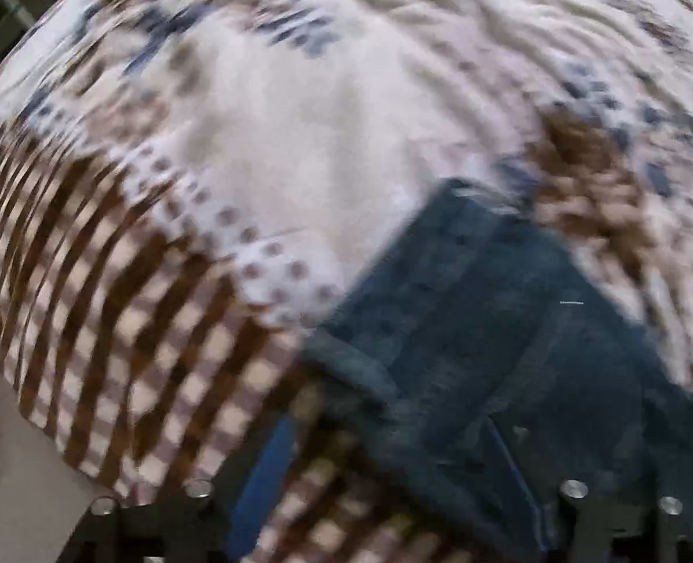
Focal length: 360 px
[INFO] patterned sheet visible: yes
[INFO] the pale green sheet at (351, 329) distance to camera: pale green sheet not found
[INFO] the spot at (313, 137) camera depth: 0.227 m
